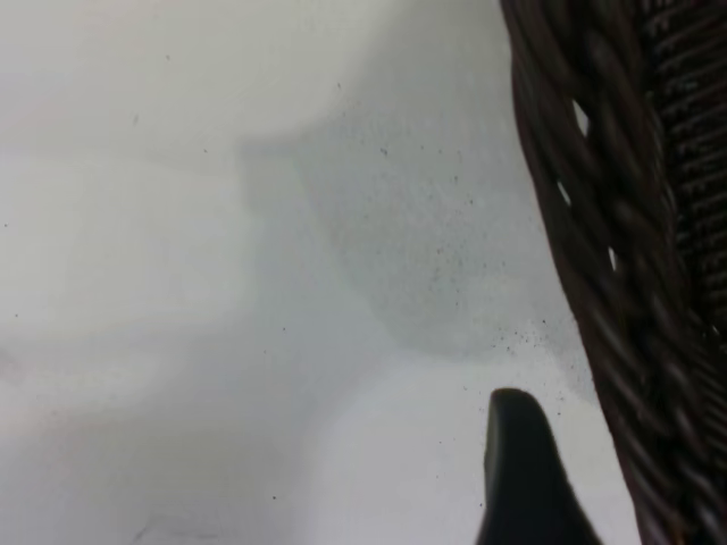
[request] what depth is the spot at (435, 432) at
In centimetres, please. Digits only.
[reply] 25.1
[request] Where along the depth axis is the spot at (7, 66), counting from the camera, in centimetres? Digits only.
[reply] 20.3
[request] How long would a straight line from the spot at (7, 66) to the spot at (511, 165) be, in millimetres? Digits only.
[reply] 150
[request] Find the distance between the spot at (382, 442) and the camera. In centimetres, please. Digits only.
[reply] 25.4
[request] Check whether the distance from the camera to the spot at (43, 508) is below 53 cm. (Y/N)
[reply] Y
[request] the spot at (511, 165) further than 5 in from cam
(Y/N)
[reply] Y
